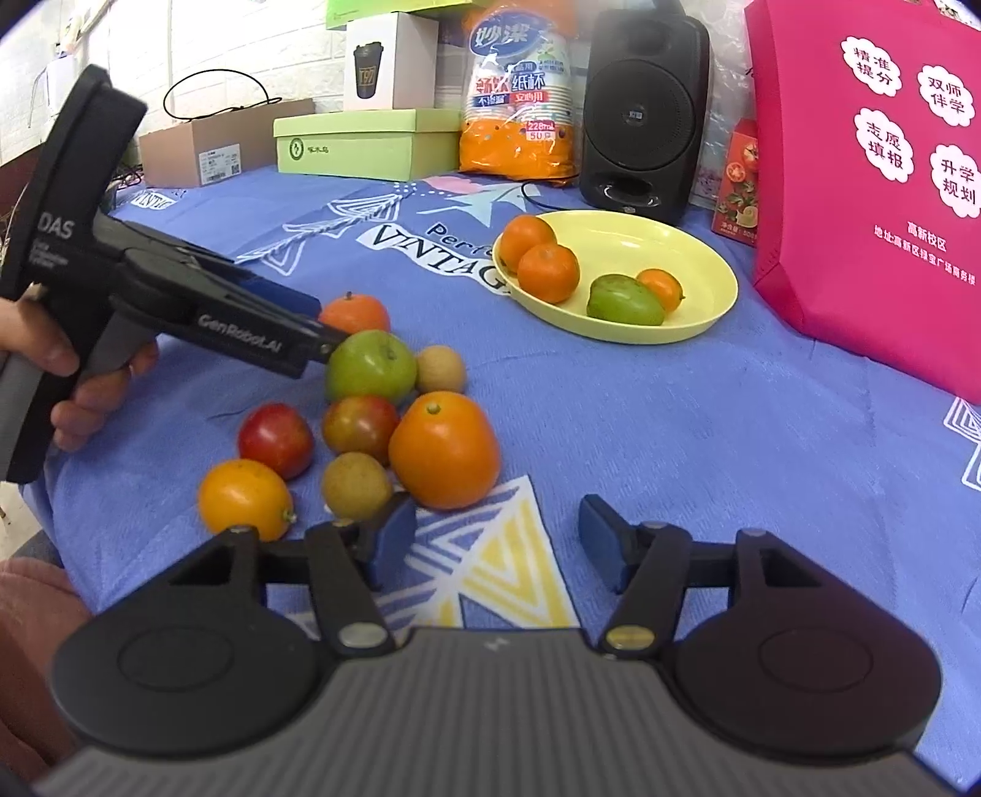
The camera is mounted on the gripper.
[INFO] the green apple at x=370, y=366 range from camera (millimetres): 180
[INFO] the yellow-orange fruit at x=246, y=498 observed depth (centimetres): 13.1
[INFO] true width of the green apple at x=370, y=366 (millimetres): 39
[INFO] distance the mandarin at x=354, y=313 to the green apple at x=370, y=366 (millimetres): 59
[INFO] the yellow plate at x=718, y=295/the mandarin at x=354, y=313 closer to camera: mandarin
